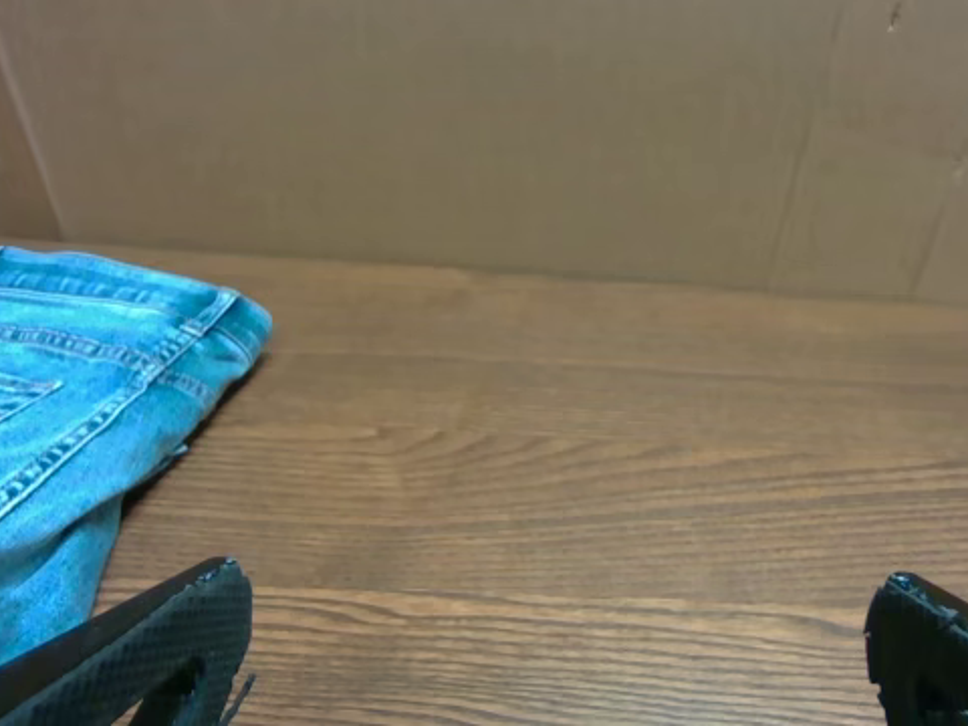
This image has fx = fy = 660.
[request] How far is the cloth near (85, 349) from my fingertips? No need to be exact.
[reply] 38 centimetres
